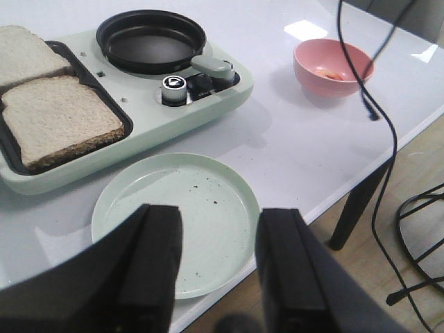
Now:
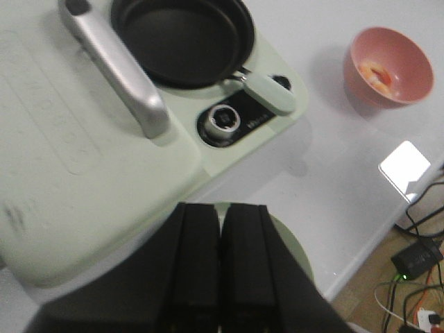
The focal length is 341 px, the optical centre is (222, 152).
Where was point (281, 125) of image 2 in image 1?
[227, 95]
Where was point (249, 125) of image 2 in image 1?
[199, 94]
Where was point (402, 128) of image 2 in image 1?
[361, 115]
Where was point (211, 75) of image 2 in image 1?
[170, 65]
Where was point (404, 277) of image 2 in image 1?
out of view
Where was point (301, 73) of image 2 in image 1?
[263, 82]
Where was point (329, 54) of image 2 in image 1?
[290, 70]
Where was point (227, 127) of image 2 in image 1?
[175, 88]
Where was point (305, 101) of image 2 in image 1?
[252, 82]
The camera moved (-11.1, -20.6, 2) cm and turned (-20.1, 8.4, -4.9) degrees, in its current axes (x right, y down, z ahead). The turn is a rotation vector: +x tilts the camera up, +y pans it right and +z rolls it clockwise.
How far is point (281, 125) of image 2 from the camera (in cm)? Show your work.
In image 1: (227, 95)
Lens distortion: small
Without the rotation = (227, 95) rotated by (20.1, -8.4, 4.9) degrees = (185, -44)
Parallax in y = -44 − 125 = -169 px
Pixels from centre = -44 − 152 = -196 px
Depth = (focal length × move down − pixels from centre × move ahead) / parallax = (341 × (-20.6) − (-196) × 2) / (-169) = (-7024.6 − (-392)) / (-169) = -6632.6 / (-169) = 39.2 cm
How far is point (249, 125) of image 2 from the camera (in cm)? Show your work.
In image 1: (199, 94)
Lens distortion: small
Without the rotation = (199, 94) rotated by (20.1, -8.4, 4.9) degrees = (152, -51)
Parallax in y = -51 − 125 = -176 px
Pixels from centre = -51 − 152 = -203 px
Depth = (focal length × move down − pixels from centre × move ahead) / parallax = (341 × (-20.6) − (-203) × 2) / (-176) = (-7024.6 − (-406)) / (-176) = -6618.6 / (-176) = 37.6 cm
